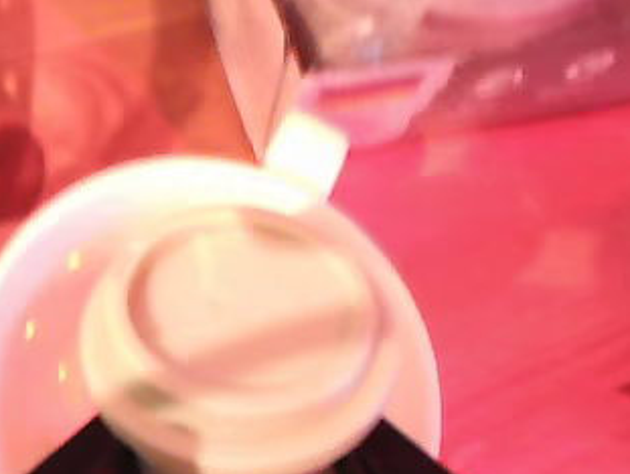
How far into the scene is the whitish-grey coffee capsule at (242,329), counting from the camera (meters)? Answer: 0.102
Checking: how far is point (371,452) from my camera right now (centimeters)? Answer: 10.8
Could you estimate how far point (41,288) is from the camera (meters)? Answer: 0.162
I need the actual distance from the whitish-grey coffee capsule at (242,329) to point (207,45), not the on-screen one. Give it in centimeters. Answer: 17.6
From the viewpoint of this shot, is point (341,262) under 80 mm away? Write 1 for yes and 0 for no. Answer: 0
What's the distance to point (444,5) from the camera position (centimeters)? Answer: 20.3
